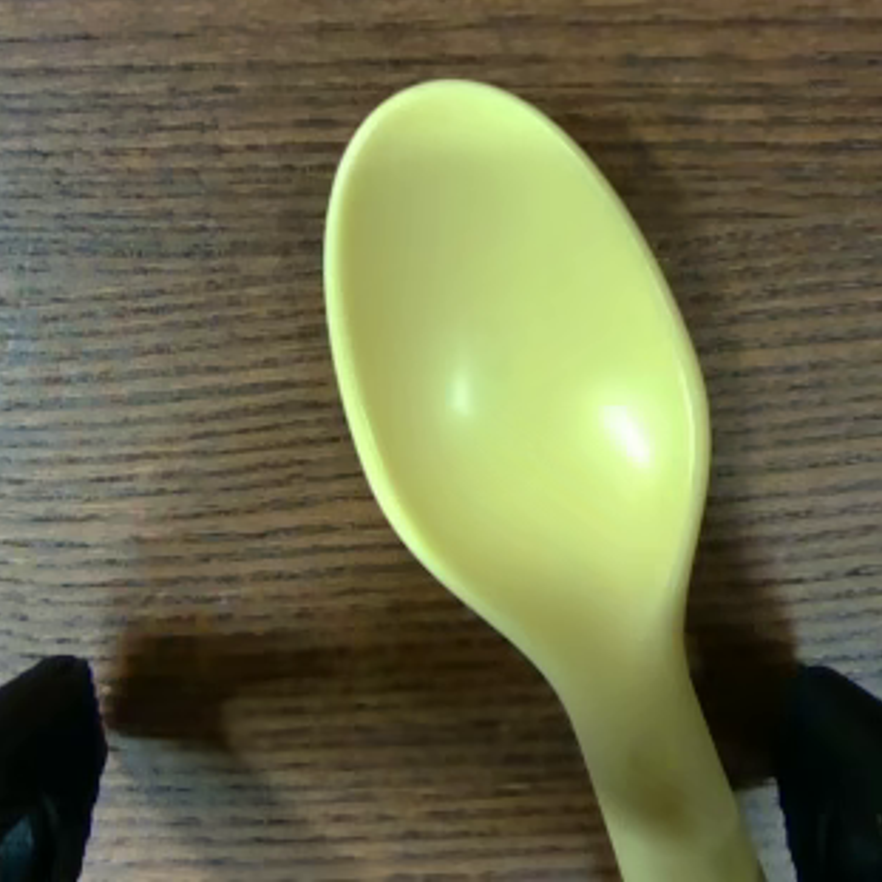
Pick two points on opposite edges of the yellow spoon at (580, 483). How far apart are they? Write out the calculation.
Physical size ≈ 3.1 cm
Edges: (395, 530), (711, 451)
Apparent size = sqrt((711 - 395)^2 + (530 - 451)^2) = 326 px
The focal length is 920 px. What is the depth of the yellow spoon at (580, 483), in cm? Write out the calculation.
Distance from the camera = focal length * physical size / apparent size = 920 * 3.1 / 326 = 8.7 cm
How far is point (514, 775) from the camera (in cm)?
10.0
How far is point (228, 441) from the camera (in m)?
0.097
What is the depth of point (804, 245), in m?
0.094
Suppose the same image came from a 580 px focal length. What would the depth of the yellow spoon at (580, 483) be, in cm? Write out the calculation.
Distance from the camera = focal length * physical size / apparent size = 580 * 3.1 / 326 = 5.5 cm
